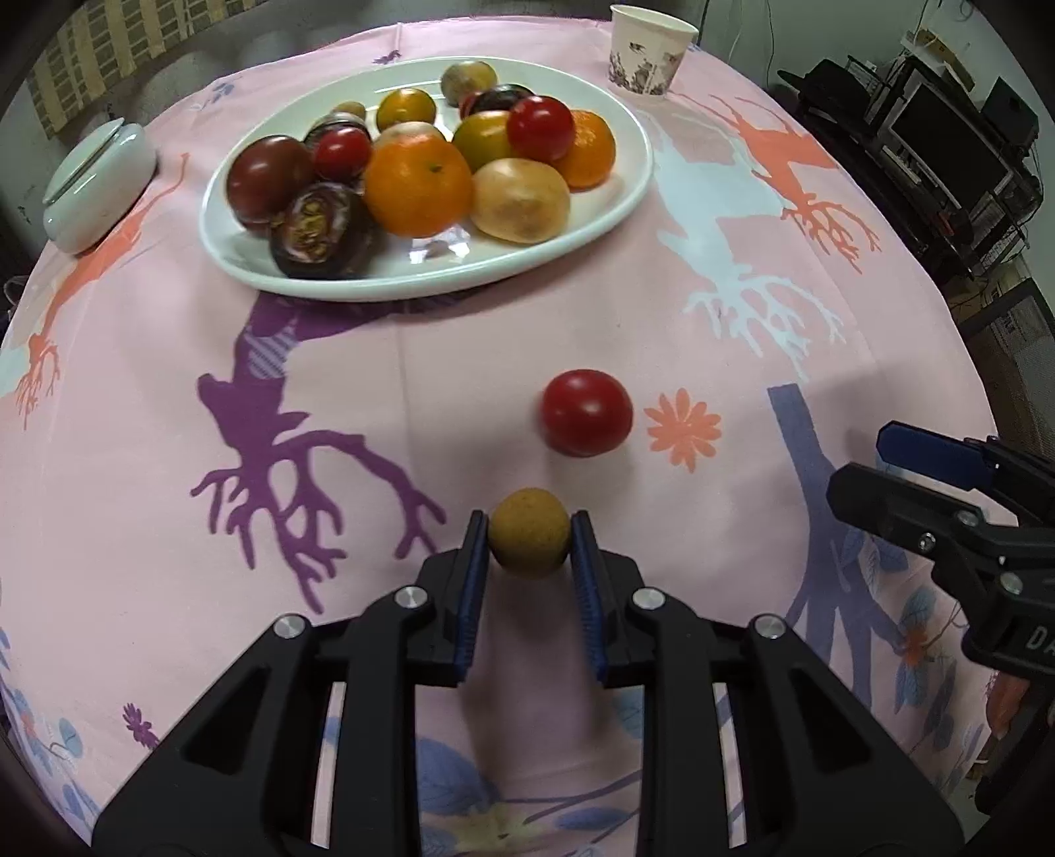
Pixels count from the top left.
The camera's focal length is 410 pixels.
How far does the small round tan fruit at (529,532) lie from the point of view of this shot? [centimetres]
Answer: 10.9cm
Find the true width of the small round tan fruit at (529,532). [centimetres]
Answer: 2.3cm
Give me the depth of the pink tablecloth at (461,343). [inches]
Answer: 6.2in
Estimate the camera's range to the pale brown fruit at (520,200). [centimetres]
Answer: 14.8cm
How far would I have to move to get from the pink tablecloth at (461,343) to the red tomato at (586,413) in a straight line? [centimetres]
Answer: 5.9cm
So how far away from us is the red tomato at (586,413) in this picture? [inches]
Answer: 5.1in
